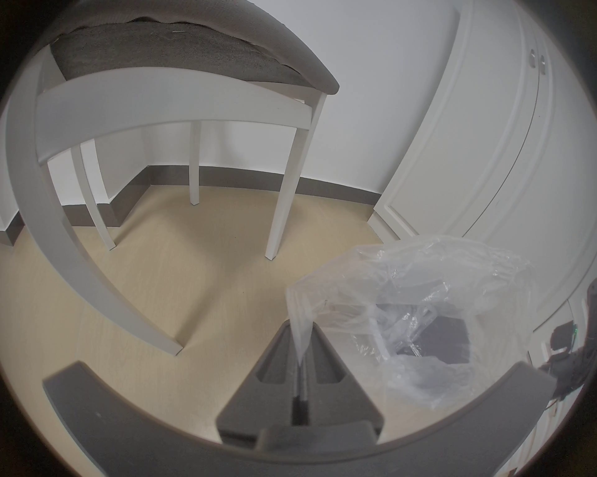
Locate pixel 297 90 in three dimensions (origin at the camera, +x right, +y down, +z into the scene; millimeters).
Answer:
(-1, -250, 210)

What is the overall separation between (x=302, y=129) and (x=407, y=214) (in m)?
0.582

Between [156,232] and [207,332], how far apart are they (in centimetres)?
35.5

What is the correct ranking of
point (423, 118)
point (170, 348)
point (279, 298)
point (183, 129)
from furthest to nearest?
point (423, 118), point (183, 129), point (279, 298), point (170, 348)

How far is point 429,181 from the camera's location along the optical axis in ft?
1.601

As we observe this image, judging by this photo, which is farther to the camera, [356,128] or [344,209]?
[344,209]

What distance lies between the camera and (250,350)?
280 mm

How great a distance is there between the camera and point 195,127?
0.361m

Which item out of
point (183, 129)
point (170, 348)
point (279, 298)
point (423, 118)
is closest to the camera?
point (170, 348)

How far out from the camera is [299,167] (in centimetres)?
29.6

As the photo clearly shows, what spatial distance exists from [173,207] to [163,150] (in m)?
0.260

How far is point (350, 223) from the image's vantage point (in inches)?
30.06

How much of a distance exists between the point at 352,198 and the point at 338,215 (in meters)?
0.253

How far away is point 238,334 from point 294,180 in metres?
0.341

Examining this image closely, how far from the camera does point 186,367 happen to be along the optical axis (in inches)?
8.37

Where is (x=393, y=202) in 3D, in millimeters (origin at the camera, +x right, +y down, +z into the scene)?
(430, -166, 652)

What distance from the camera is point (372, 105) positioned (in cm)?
55.6

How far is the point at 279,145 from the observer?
624 millimetres

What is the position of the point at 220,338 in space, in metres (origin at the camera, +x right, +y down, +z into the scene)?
(-0.158, 0.203, 0.279)

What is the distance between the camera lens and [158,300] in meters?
0.278

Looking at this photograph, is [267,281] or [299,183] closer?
[267,281]

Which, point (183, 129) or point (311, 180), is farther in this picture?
point (311, 180)

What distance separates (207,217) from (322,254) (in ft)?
1.377
